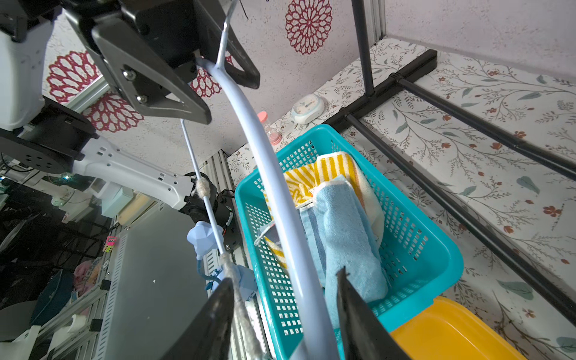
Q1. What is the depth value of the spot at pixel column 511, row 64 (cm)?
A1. That's 45.9cm.

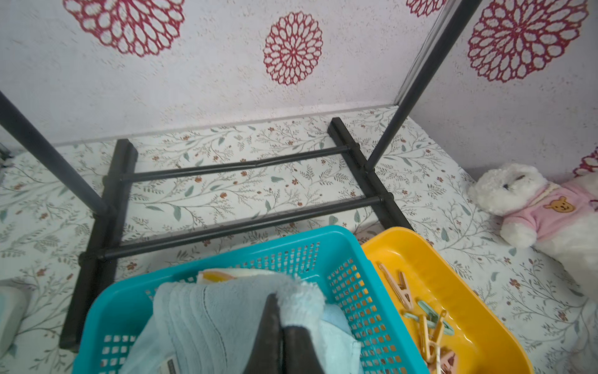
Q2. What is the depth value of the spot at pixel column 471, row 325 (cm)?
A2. That's 33.3cm.

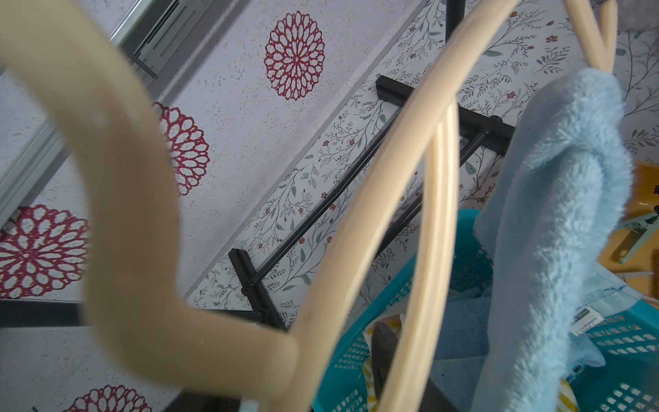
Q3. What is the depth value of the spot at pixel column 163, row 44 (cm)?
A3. That's 38.5cm.

